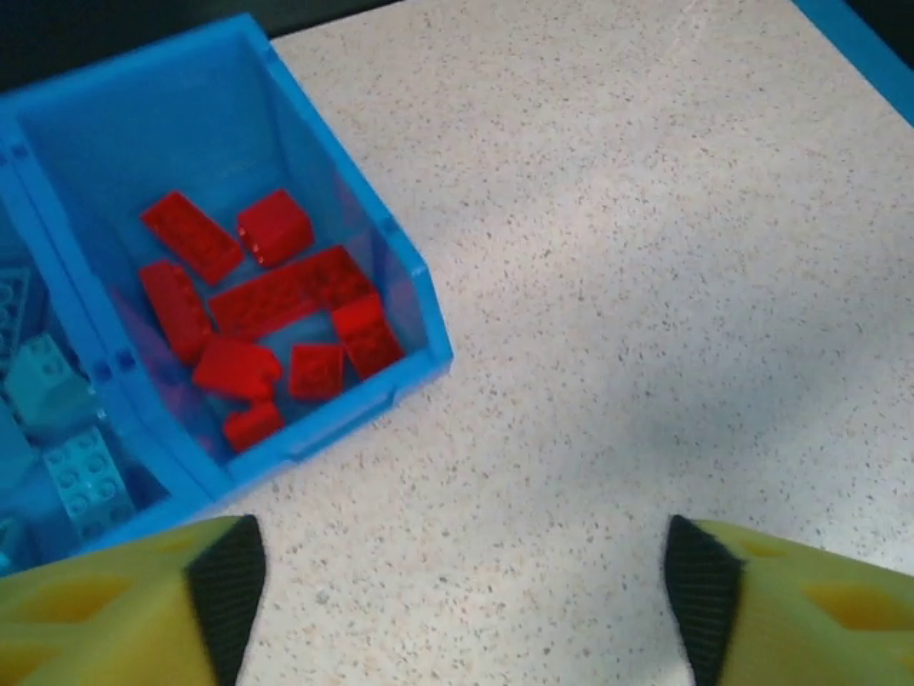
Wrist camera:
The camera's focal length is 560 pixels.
1. Should the robot shift its gripper right or left to close the space between the gripper and the red lego near (176, 220)?
[A] right
[B] left
B
2. The gripper stays where it is. In which sideways direction in the picture should the blue brick near (90, 486) be moved to line up with it?
[A] right
[B] left
A
3. Given the blue brick near (90, 486), is the red lego near (176, 220) down or up from it in the picture?
[A] up
[B] down
A
